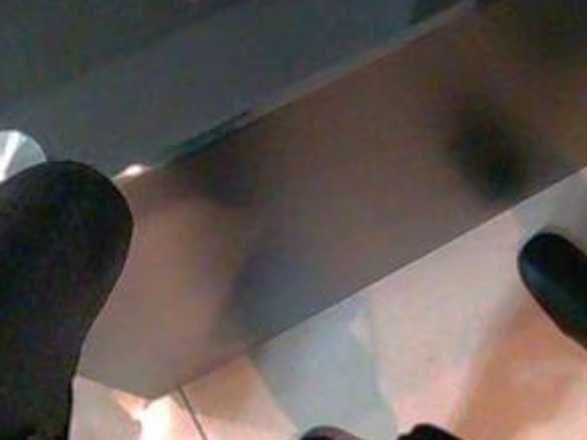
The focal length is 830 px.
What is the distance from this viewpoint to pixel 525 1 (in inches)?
10.15

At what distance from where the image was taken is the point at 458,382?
730mm

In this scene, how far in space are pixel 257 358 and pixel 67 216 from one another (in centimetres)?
66.0

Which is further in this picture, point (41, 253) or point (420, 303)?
point (420, 303)

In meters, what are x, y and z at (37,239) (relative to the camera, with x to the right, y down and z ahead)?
(-0.025, 0.002, 0.081)

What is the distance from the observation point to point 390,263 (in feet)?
2.211

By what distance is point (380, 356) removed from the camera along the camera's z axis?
0.733 metres

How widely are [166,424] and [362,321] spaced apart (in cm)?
19.1

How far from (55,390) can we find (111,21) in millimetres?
179

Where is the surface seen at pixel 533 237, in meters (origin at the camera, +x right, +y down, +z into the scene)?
(0.219, 0.016, 0.755)

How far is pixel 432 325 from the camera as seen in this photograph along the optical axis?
0.738 metres

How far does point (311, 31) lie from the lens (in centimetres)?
24.1

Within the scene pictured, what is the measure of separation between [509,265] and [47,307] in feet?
2.311

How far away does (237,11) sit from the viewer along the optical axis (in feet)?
0.795

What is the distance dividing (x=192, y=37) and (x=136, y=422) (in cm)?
54.4

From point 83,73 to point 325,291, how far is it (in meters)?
0.419

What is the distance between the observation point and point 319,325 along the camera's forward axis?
740 mm

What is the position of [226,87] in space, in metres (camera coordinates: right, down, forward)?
(-0.020, -0.038, 0.237)

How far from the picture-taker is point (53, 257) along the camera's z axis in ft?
0.270
